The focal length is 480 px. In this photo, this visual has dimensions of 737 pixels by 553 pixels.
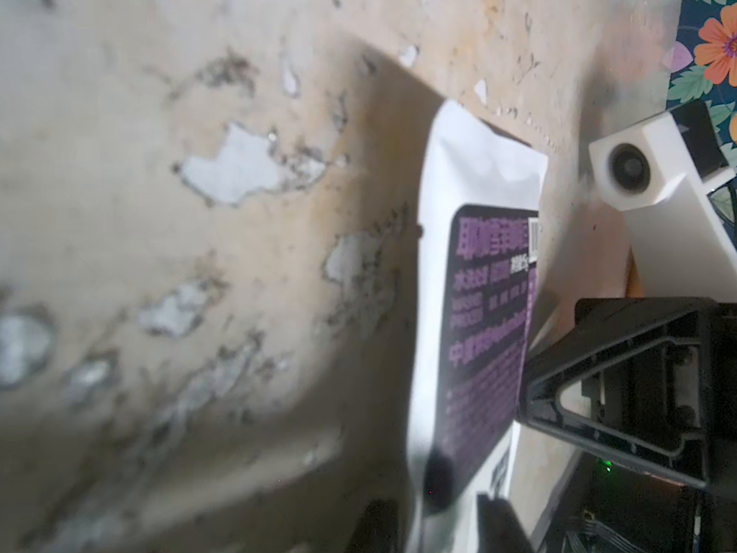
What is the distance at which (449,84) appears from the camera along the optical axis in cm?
10.5

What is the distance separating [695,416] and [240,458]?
0.160 metres

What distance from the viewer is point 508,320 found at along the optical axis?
0.133 meters

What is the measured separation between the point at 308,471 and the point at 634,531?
0.309 m

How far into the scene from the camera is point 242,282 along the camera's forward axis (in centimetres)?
7.0

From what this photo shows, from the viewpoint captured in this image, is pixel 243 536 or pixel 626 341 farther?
pixel 626 341

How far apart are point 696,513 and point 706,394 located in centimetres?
19.9

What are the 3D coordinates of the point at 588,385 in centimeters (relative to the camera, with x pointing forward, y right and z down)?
(17.6, 8.5, 3.9)

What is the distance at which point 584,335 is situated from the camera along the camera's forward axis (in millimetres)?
170

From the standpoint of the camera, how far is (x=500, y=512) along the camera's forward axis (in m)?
0.088

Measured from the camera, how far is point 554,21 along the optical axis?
153 millimetres

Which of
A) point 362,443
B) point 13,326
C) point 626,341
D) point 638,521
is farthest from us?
point 638,521

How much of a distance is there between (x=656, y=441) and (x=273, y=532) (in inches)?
5.58

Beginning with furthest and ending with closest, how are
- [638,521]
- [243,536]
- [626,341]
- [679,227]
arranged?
1. [638,521]
2. [679,227]
3. [626,341]
4. [243,536]

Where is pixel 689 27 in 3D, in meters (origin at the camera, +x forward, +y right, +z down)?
(0.540, 0.405, -0.295)

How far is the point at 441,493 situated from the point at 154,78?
0.093 m

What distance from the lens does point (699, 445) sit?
0.517ft

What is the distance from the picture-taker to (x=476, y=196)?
0.348 feet

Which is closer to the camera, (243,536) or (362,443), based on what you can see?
(243,536)

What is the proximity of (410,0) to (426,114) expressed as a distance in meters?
0.020

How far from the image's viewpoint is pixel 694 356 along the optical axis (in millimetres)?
158

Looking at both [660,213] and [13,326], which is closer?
[13,326]

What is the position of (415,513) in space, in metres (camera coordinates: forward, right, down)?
(0.100, 0.010, 0.045)
